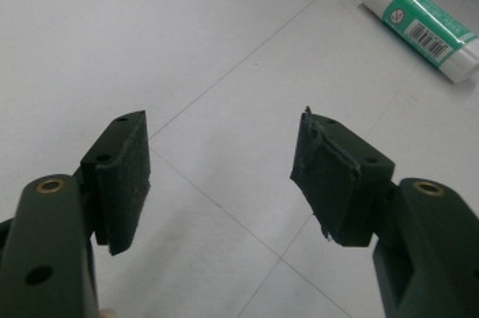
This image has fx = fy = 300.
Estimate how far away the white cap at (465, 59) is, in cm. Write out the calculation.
True size ≈ 1.7 cm
Opposite edges: (458, 50), (474, 71)
Size in pixels = √((474 − 458)² + (71 − 50)²) = 26 px
Distance from the camera = focal length × true size ÷ size in pixels = 300 × 1.7 ÷ 26 = 19.6 cm
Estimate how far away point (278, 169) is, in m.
0.16
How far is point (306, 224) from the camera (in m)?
0.15
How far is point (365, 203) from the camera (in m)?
0.08
